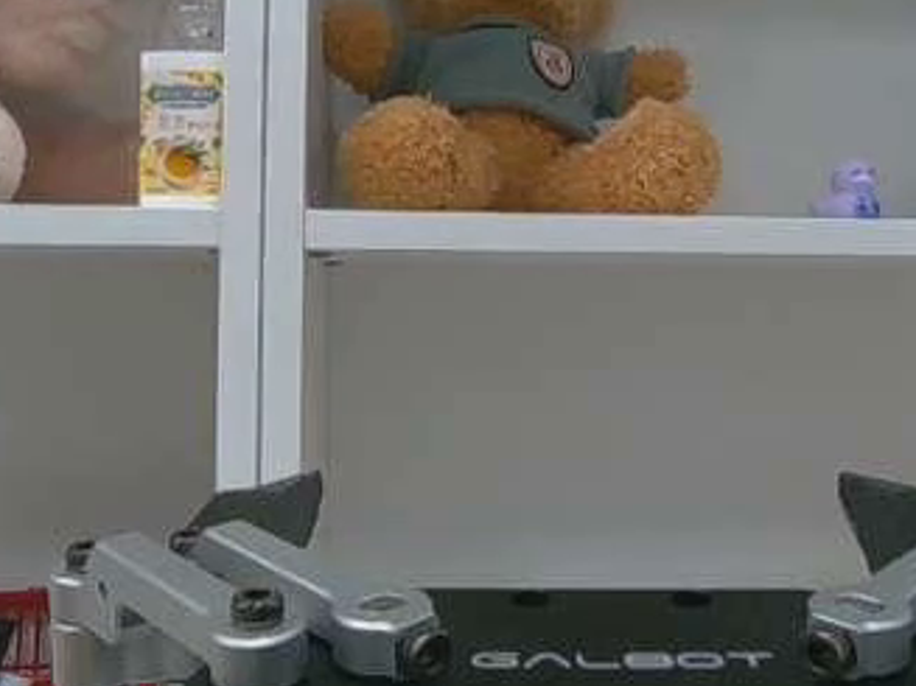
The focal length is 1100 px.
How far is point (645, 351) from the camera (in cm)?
77.2
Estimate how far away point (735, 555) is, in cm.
77.5
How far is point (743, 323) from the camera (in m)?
0.781
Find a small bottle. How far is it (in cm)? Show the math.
Location: (180, 68)
Edges: (144, 60), (222, 60)
Span in pixels = 222 − 144 = 78 px
True span ≈ 3.8 cm
Depth = focal length × true span ÷ span in pixels = 1100 × 3.8 ÷ 78 = 53.6 cm
